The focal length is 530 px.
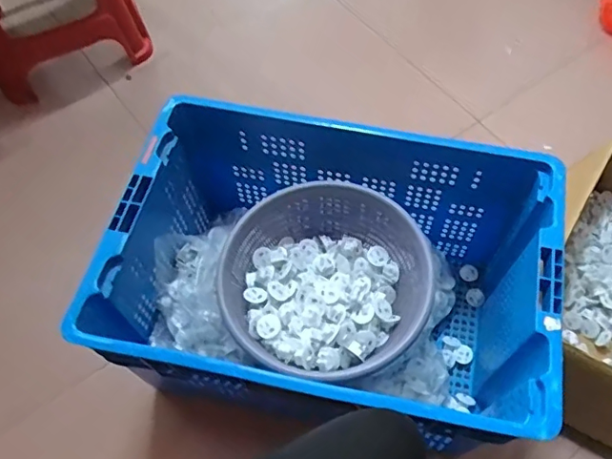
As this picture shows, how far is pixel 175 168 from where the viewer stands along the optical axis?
31.69 inches

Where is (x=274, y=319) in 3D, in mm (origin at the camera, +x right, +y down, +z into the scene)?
(-43, 123, 720)

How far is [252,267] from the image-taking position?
790mm

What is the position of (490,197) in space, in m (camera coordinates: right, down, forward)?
(0.290, -0.050, 0.826)

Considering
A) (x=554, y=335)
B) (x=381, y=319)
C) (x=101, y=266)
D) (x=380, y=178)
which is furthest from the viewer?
(x=380, y=178)

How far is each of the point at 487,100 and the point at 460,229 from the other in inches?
16.51

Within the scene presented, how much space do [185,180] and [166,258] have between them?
128 mm

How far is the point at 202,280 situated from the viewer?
2.551 ft

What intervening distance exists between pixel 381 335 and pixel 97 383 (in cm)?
52.3

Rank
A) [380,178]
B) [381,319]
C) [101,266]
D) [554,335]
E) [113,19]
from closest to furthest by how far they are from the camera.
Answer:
[554,335] < [101,266] < [381,319] < [380,178] < [113,19]

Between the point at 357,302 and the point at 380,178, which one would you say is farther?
the point at 380,178

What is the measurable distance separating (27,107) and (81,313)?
0.689m

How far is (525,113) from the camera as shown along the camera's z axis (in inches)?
47.03

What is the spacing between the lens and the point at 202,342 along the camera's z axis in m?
0.787

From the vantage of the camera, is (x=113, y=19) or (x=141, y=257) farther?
(x=113, y=19)

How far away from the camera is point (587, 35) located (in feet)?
4.422

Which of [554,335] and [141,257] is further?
[141,257]

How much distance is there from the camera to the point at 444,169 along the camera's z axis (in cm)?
79.8

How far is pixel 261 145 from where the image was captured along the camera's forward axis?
84.1 centimetres

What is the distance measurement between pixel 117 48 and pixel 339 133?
65.4 centimetres

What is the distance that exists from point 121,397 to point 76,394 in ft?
0.240

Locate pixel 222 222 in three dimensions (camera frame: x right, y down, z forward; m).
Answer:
(-0.150, -0.010, 0.980)

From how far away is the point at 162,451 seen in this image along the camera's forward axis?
85.8 centimetres
